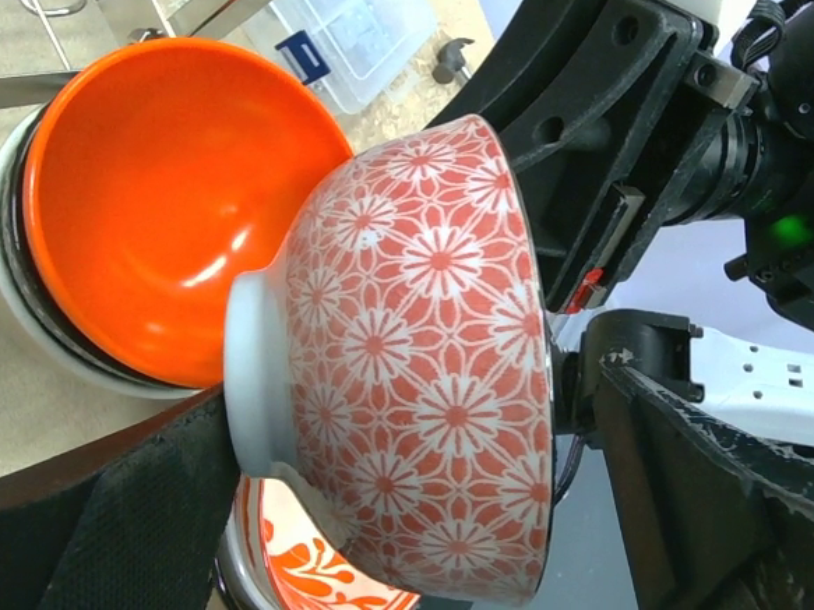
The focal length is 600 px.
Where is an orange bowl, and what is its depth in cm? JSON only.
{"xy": [189, 145], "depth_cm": 21.3}
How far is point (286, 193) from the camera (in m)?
0.24
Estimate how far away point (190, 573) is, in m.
0.11
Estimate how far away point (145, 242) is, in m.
0.20
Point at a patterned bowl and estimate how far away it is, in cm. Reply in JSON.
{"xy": [390, 372], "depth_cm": 9.7}
